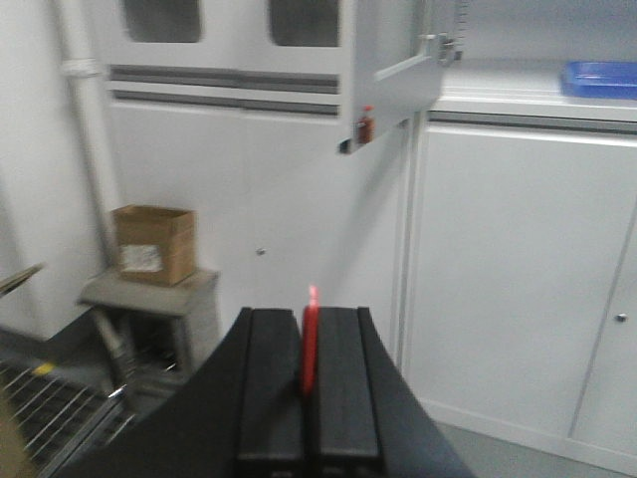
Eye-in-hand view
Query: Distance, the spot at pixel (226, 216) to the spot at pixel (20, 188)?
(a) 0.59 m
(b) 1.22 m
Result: (a)
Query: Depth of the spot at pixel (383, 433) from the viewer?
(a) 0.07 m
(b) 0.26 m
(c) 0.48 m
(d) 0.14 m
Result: (a)
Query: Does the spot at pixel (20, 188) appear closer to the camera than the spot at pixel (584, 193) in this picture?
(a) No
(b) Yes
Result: (a)
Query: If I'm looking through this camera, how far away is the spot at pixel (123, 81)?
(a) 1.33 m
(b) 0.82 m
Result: (a)
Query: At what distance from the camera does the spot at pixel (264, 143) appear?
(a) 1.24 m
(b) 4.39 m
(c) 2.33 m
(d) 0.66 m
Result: (a)
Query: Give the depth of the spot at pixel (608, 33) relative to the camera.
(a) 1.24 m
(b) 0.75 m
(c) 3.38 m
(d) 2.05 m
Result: (a)
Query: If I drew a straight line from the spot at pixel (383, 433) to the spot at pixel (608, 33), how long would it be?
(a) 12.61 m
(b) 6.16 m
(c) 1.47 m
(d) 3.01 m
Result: (c)
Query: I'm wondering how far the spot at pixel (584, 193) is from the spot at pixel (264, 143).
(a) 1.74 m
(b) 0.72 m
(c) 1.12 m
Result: (b)
